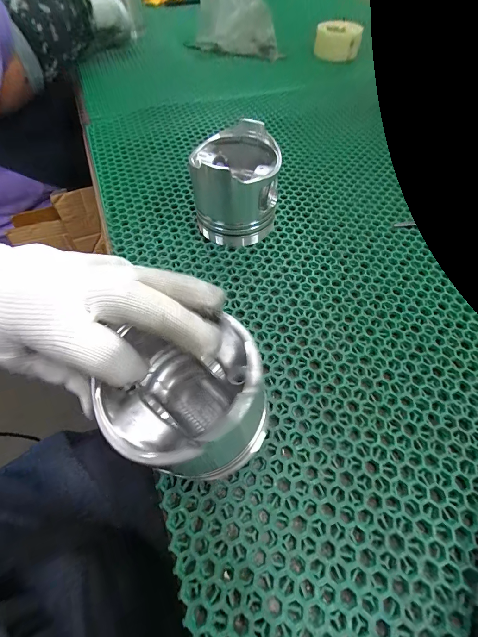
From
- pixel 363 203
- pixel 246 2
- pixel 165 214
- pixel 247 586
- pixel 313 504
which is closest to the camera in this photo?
pixel 247 586

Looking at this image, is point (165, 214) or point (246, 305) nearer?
point (246, 305)

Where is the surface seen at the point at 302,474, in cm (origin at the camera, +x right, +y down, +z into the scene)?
(4.4, 11.0, 20.3)

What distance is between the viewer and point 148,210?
0.356 meters

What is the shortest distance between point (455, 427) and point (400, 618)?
12.7 cm

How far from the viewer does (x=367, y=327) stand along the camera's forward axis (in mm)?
267

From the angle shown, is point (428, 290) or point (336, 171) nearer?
point (428, 290)

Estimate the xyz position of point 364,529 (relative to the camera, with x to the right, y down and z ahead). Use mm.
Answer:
(81, 135, 185)

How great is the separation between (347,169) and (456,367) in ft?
1.224

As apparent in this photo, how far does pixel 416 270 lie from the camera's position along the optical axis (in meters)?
0.303

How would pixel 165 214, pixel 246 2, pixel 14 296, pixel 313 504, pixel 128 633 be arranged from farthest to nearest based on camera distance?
pixel 246 2
pixel 165 214
pixel 128 633
pixel 313 504
pixel 14 296

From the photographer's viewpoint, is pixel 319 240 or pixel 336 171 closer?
pixel 319 240

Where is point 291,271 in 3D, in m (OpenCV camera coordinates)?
(0.055, -0.050, 0.303)

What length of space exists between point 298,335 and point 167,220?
0.692 feet

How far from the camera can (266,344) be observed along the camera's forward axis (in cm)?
26.0

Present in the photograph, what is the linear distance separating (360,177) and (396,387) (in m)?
0.375

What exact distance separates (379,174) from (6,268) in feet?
1.711

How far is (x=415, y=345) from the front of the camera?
25.7 cm

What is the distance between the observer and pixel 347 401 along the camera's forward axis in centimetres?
23.1

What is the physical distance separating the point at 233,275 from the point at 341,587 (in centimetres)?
25.2

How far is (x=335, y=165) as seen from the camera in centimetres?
48.7

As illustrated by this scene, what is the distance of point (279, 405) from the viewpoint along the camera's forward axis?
231mm

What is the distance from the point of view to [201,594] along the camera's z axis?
170mm
